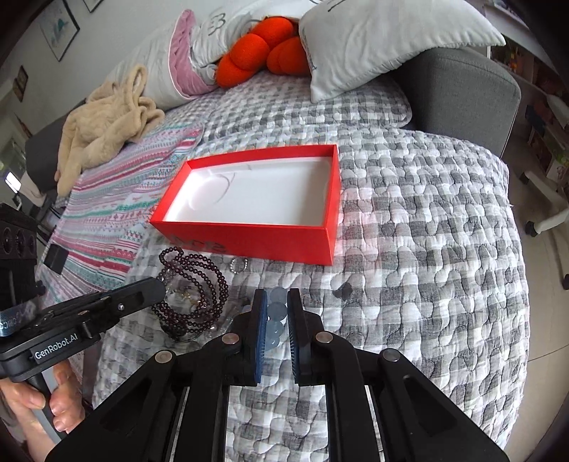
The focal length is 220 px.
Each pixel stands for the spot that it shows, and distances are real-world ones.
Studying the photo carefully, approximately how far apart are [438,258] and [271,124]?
346 millimetres

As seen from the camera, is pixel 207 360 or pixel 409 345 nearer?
pixel 207 360

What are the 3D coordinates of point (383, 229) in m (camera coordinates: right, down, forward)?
(0.097, -0.010, 0.185)

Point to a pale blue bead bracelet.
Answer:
(276, 313)

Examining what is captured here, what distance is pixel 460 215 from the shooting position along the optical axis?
0.528 ft

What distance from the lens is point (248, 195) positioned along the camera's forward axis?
7.99 inches

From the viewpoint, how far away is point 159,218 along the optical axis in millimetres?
208

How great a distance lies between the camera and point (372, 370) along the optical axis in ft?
0.196

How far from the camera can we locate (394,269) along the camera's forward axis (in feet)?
0.537

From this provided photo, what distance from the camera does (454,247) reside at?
0.501 feet

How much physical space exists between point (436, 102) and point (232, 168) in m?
0.312

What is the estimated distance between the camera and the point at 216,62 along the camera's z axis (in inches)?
23.95

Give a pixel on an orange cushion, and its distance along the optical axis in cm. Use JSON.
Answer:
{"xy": [256, 60], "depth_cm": 49.0}

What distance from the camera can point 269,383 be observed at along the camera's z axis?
145 millimetres

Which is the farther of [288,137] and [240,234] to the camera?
[288,137]

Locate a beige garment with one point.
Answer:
[103,124]

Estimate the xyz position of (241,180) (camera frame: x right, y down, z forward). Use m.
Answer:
(-0.038, -0.061, 0.216)

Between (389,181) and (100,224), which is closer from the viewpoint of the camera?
(389,181)

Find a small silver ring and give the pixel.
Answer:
(237, 265)

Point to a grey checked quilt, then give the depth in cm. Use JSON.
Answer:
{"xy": [409, 249], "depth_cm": 16.8}

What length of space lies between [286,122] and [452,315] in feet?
1.228

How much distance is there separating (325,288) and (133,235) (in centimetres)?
36.7
